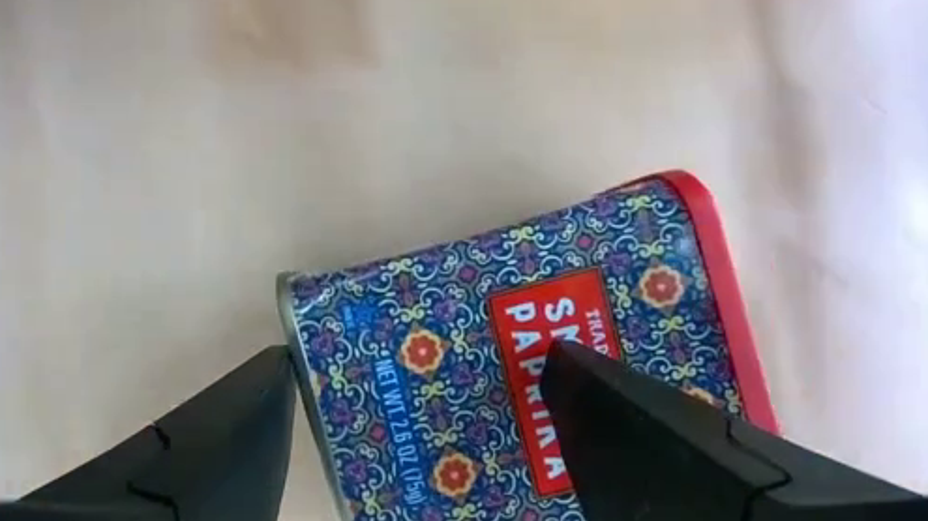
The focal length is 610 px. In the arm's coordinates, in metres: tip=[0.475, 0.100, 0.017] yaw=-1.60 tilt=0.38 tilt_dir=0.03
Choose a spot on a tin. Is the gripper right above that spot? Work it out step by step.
Tin: at (531, 390)
Where the gripper would land: (436, 375)
Offset right in the picture ≈ 0.015 m
Offset up in the picture ≈ -0.002 m
Picture right, in the arm's axes = (cos(yaw), sin(yaw)) = (cos(-1.60), sin(-1.60)) = (-0.029, -1.000)
Picture up, in the arm's axes = (-sin(yaw), cos(yaw)) = (1.000, -0.029)
Move = offset right × picture right + offset up × picture up = 0.015 × (-0.029, -1.000) + (-0.002) × (1.000, -0.029) = (-0.002, -0.015) m
New position = tip + move = (0.475, 0.100) + (-0.002, -0.015) = (0.473, 0.085) m
Length of the move = √((-0.002)² + (-0.015)²) = 0.015 m
Lined up (within 0.02 m)? 0.015 < 0.02, so yes
